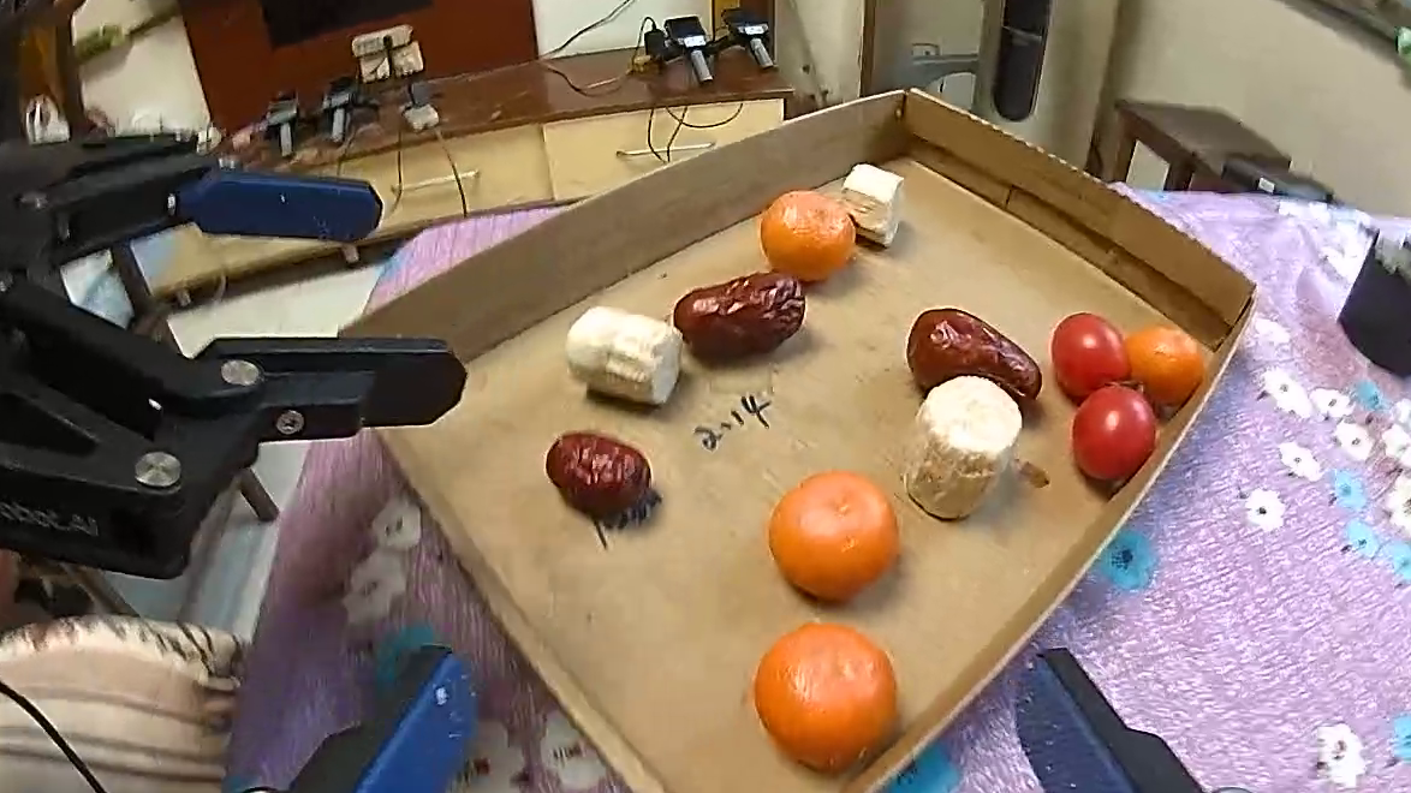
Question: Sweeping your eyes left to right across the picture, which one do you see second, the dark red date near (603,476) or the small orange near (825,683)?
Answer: The small orange

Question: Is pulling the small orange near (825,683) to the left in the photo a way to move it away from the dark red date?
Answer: No

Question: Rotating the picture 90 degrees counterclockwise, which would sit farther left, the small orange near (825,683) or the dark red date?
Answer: The dark red date

